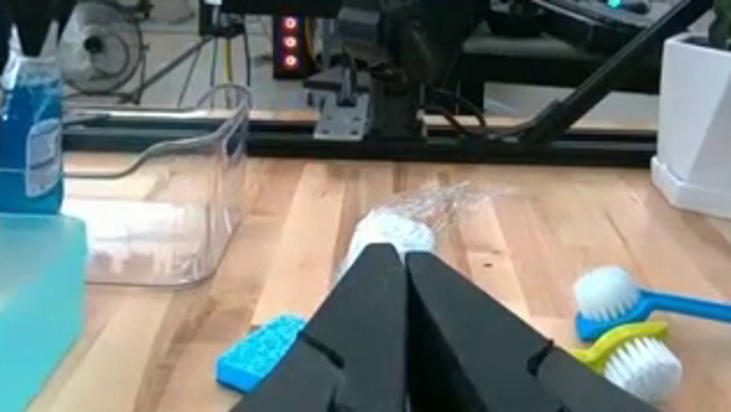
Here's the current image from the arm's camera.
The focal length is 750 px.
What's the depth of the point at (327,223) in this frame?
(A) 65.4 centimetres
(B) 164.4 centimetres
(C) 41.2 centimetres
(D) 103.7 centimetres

A

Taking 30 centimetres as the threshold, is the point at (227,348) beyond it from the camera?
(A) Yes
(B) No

A

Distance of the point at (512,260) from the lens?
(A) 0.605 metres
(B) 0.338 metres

A

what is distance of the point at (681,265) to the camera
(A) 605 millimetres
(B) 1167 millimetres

A

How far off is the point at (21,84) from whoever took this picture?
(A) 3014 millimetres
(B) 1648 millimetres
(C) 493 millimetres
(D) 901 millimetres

C

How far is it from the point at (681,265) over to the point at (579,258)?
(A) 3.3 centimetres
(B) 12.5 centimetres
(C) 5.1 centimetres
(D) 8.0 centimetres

D

